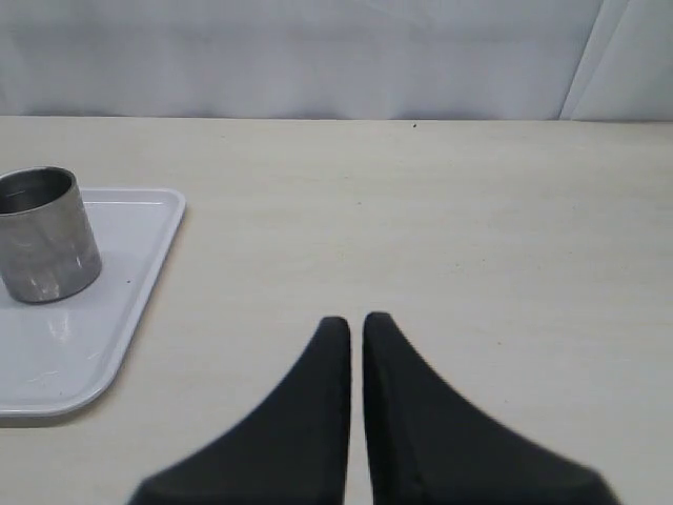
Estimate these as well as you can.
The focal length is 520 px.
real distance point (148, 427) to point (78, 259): 16.8 centimeters.
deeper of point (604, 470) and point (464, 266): Point (464, 266).
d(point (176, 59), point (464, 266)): 47.6 centimeters.
